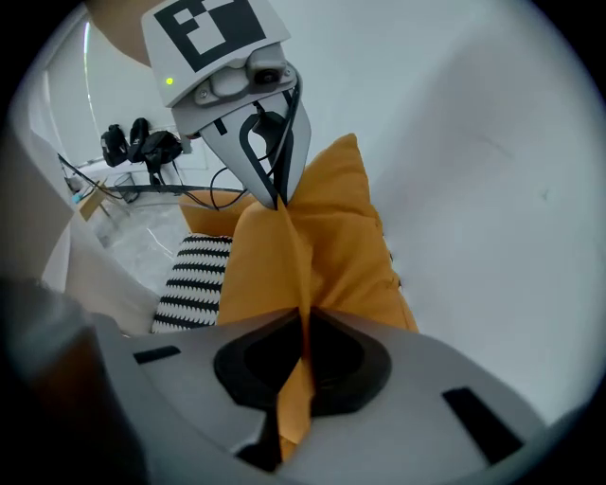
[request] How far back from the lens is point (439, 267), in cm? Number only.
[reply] 17.7
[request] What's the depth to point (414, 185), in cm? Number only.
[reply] 24.0
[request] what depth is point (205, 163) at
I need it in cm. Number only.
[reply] 87.7
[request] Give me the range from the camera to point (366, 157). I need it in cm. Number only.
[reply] 42.2
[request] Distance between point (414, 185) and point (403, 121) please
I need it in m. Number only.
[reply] 0.179
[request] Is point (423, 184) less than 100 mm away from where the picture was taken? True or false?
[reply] False.
